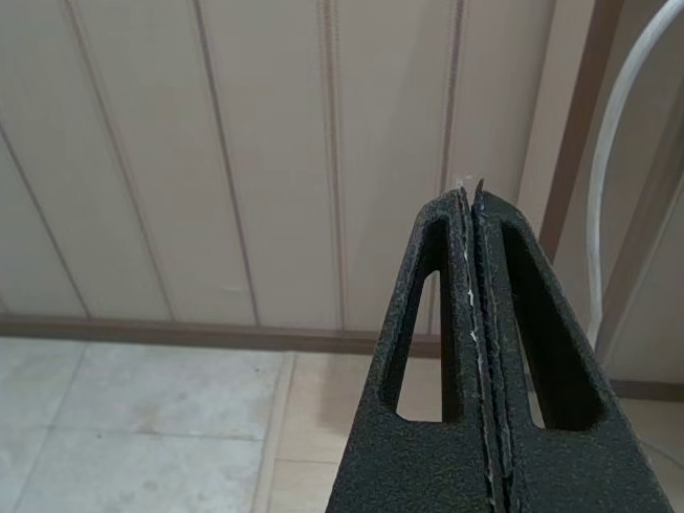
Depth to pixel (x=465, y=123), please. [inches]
roughly 27 inches
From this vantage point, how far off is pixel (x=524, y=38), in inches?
roughly 24 inches
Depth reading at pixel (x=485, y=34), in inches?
roughly 24 inches
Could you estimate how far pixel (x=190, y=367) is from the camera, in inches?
roughly 37 inches
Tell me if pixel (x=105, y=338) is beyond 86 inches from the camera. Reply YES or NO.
NO
